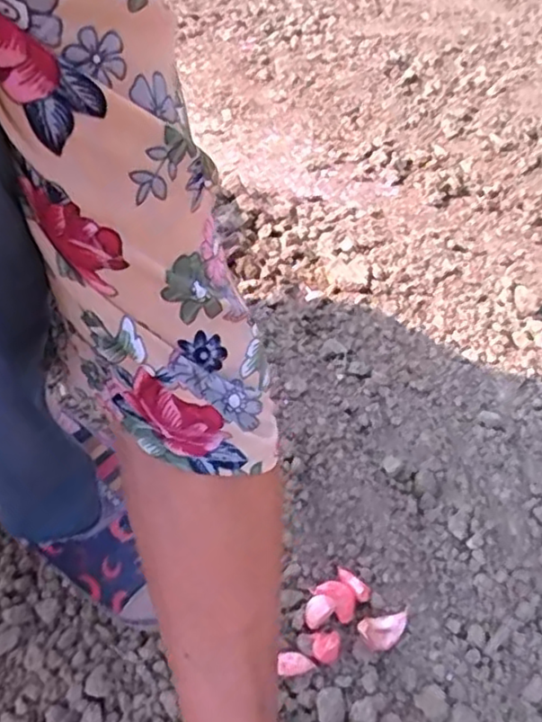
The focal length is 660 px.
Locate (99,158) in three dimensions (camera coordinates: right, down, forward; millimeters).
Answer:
(-50, -59, 187)

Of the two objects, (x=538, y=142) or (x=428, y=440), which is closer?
(x=428, y=440)

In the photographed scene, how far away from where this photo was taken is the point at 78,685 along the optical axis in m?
0.422

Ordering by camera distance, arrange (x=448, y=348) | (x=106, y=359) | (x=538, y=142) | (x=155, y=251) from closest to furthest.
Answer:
1. (x=155, y=251)
2. (x=106, y=359)
3. (x=448, y=348)
4. (x=538, y=142)

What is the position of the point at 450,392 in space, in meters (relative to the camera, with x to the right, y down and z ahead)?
(0.157, 0.026, 0.575)

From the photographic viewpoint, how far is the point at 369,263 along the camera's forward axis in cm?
69.9

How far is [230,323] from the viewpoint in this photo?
0.262 m

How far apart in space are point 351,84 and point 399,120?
127 mm

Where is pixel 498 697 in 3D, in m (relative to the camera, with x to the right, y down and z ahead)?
(0.138, 0.201, 0.416)

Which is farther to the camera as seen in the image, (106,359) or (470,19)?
(470,19)

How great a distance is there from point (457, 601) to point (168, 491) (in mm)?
271

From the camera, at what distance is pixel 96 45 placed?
17.0 cm

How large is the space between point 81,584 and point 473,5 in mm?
1271

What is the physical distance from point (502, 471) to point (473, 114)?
62.9 cm

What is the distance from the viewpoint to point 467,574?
469 mm

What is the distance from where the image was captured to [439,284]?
680 mm

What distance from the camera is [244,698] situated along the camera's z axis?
289 millimetres

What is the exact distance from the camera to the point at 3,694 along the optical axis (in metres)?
0.427

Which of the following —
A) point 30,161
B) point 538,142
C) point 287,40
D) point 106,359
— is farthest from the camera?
point 287,40

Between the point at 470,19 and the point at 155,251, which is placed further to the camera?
the point at 470,19

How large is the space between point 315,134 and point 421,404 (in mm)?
617

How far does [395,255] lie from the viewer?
72.2cm

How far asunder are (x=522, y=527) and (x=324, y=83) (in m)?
0.823
